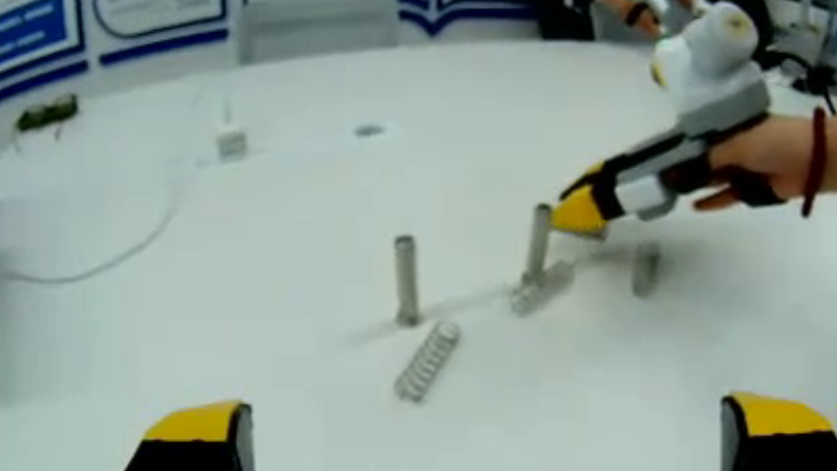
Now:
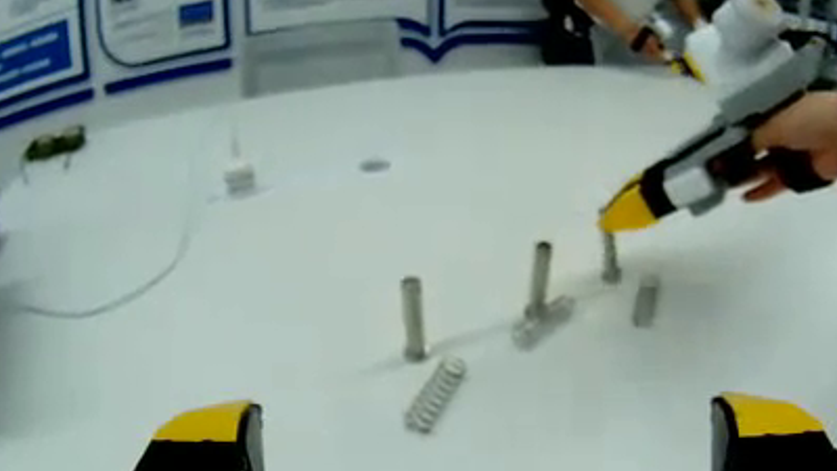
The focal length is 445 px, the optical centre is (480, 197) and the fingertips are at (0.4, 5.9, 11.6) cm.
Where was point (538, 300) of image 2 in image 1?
[536, 265]
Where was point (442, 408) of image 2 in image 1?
[435, 374]
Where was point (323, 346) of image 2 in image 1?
[313, 310]
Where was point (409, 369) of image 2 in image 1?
[401, 334]
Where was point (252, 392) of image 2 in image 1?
[242, 389]
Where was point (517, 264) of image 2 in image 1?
[515, 228]
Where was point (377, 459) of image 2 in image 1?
[367, 428]
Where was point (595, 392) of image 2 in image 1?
[592, 363]
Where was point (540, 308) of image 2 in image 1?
[538, 274]
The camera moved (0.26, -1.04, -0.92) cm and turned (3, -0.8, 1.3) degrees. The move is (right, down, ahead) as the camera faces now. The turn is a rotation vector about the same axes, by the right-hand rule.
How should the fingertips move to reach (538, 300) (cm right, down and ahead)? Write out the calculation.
Same point in image 1: (536, 265)
Lens distortion: too large to triangulate
Estimated depth ≈ 30.2 cm
Right of the camera ≈ 4.1 cm
Down from the camera ≈ 7.2 cm
From the fingertips = (right, down, depth) − fingertips = (4.1, 7.2, 30.2) − (0.4, 5.9, 11.6) = (3.7, 1.3, 18.6) cm
If I closed now, would that point be between the fingertips? no
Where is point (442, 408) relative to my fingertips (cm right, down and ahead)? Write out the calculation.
Same point in image 1: (435, 374)
Lens distortion: too large to triangulate
Estimated depth ≈ 23.3 cm
Right of the camera ≈ -2.2 cm
Down from the camera ≈ 12.0 cm
From the fingertips = (right, down, depth) − fingertips = (-2.2, 12.0, 23.3) − (0.4, 5.9, 11.6) = (-2.6, 6.1, 11.7) cm
If I closed now, would that point be between the fingertips? no
